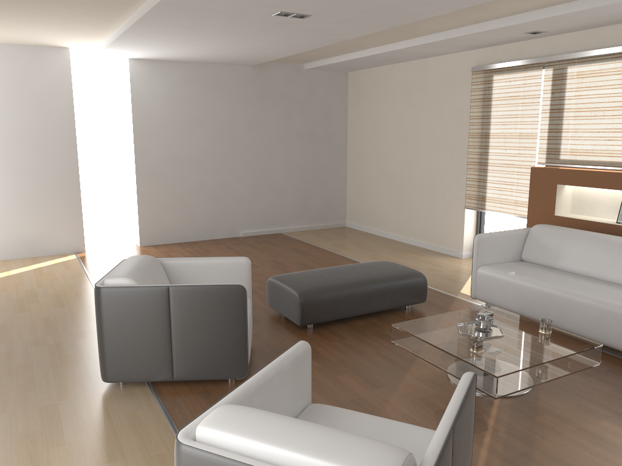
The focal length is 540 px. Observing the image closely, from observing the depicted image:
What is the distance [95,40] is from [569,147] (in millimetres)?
5254

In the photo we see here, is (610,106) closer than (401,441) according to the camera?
No

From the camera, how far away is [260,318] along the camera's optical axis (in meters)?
4.57

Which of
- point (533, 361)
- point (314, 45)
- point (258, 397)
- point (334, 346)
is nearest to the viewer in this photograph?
point (258, 397)

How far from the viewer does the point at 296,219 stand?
339 inches

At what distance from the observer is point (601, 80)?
4980 mm

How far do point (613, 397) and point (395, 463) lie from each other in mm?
2431

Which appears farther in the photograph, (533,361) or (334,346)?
(334,346)

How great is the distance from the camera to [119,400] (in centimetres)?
318

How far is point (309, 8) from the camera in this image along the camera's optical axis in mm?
4218

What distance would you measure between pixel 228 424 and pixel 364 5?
3459mm

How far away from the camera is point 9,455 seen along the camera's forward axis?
264 cm

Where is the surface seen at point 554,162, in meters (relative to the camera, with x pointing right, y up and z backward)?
(2.48, 0.72, -5.48)

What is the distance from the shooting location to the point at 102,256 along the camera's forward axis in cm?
689

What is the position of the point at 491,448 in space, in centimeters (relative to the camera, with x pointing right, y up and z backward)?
(91, -108, -270)

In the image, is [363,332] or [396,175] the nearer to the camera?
[363,332]

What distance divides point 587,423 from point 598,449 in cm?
25

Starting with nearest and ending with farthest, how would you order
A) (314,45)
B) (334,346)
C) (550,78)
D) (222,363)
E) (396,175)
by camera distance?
(222,363) < (334,346) < (550,78) < (314,45) < (396,175)

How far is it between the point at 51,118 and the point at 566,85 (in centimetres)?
590

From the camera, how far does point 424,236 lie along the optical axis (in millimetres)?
7377

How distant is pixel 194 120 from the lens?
7.56 meters

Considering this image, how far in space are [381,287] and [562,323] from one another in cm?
141

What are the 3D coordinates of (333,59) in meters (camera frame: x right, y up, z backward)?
(0.31, 2.42, -7.52)
